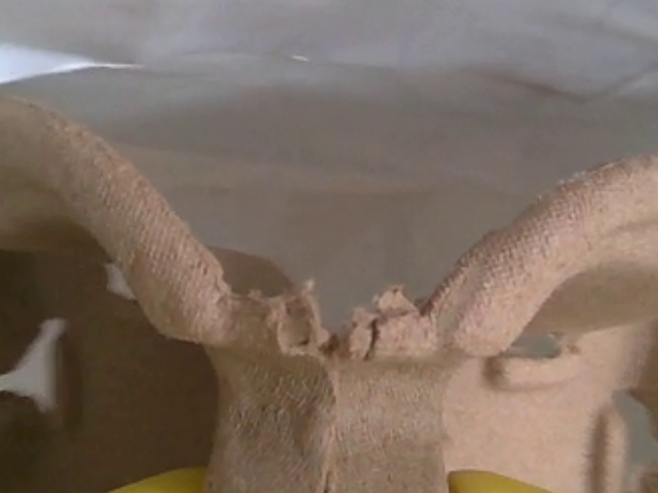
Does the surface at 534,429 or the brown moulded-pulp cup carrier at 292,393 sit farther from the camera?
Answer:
The surface at 534,429
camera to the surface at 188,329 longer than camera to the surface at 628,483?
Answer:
No
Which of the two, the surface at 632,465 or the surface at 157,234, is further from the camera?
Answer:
The surface at 632,465
